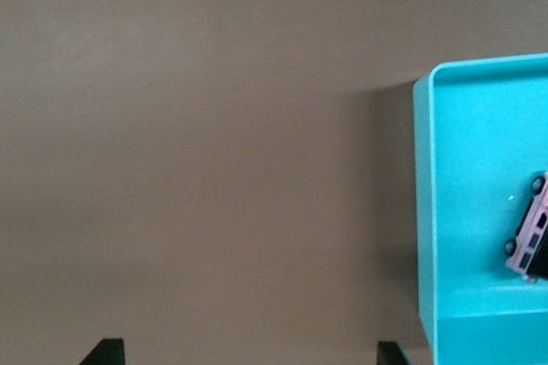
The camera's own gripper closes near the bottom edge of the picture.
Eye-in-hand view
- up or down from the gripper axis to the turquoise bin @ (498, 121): Up.
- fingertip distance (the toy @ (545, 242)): 15.9 inches.
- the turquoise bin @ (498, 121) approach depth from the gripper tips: 11.9 inches.
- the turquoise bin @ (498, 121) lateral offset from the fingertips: Right 9.5 inches.
